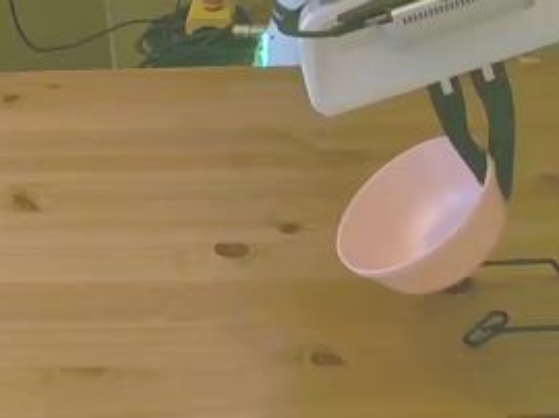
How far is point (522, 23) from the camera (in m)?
0.506
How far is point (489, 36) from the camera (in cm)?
51.0
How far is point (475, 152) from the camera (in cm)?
54.2
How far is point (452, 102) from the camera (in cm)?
53.3
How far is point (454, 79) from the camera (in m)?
0.528
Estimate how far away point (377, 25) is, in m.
0.519
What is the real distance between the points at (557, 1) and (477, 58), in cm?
5.8
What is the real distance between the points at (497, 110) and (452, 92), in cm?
3.2
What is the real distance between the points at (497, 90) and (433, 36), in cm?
5.7
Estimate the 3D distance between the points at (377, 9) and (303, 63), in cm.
5.7
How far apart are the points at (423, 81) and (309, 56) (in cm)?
7.5
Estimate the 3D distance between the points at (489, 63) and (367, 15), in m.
0.085
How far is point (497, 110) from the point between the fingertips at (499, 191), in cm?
6.2
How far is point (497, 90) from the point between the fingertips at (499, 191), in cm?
7.6
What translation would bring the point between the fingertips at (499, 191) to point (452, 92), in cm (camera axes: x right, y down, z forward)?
-4.2, -6.7, -2.8
